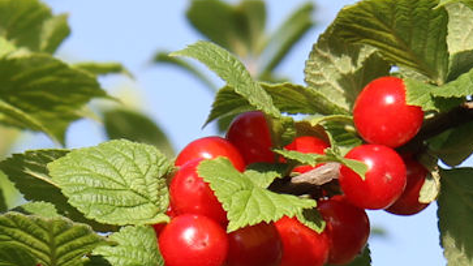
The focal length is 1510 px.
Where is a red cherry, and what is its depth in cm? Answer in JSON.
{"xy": [386, 112], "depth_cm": 26.5}
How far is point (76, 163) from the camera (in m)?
0.257
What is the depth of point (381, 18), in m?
0.267
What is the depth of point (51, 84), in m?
0.347
